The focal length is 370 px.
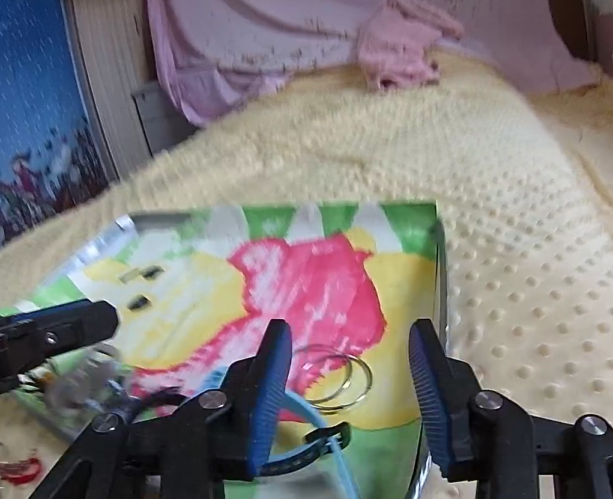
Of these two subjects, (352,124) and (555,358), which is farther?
(352,124)

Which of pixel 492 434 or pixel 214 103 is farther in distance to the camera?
pixel 214 103

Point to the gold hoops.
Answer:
(340, 380)

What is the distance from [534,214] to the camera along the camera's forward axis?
0.31 m

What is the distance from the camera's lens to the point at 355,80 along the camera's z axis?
3.368 ft

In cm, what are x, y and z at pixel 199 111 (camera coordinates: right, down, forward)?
(-40.1, -49.8, 125.1)

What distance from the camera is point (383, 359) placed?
0.709 feet

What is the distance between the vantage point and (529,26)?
3.456 ft

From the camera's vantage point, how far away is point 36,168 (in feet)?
2.84

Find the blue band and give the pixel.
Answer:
(322,437)

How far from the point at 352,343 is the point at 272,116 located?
713 mm

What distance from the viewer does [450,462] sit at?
0.07m

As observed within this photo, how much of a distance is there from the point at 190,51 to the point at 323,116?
0.85m

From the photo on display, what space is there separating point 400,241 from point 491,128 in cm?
37.1

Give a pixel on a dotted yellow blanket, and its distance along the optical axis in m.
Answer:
(553, 287), 0.220 m

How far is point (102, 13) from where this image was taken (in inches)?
42.48

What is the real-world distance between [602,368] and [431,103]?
66.9 cm

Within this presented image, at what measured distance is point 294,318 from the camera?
0.27 meters

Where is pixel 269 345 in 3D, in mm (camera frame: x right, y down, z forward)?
(-11, 29, 108)
